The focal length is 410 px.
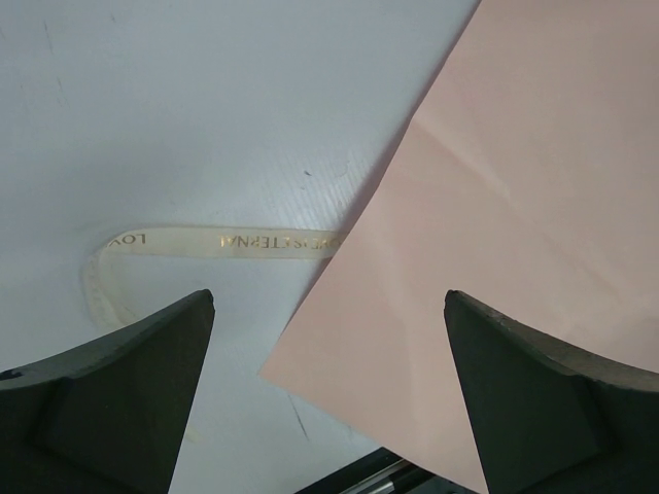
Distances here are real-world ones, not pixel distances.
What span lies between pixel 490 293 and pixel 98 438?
38.1cm

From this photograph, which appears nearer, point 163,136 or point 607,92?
point 163,136

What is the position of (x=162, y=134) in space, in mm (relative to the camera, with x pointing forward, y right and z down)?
(305, -128, -91)

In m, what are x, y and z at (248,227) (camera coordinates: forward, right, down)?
(0.330, -0.067, -0.021)

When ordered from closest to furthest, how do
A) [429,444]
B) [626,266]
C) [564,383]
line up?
[564,383]
[429,444]
[626,266]

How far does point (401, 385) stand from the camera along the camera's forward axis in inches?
15.02

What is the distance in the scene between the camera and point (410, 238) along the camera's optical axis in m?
0.367

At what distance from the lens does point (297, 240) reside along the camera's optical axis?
13.44 inches

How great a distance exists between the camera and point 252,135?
323mm

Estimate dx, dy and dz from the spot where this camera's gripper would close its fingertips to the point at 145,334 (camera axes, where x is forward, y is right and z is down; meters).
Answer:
(-0.051, -0.044, 0.003)

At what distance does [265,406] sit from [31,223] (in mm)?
230

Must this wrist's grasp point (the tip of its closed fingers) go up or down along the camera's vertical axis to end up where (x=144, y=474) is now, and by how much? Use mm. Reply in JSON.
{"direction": "down", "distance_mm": 36}

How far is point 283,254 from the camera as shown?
340 millimetres

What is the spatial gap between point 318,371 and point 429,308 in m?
0.119

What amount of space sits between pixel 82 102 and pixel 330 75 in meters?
0.189

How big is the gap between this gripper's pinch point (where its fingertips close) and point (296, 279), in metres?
0.198

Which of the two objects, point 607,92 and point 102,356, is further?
point 607,92

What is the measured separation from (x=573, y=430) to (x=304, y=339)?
292mm

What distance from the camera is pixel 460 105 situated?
36.8 centimetres

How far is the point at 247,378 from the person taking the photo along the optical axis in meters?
0.344

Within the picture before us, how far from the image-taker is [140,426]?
9.4cm

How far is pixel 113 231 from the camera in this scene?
0.996 feet

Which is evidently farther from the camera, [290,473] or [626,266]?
[626,266]

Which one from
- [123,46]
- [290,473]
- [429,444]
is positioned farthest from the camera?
[429,444]

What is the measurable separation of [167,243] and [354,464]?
0.870 ft

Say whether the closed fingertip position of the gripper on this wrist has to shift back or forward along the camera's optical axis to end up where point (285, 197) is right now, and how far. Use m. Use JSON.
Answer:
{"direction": "forward", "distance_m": 0.186}

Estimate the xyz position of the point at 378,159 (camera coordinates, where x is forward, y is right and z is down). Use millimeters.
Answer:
(353, 41, -83)
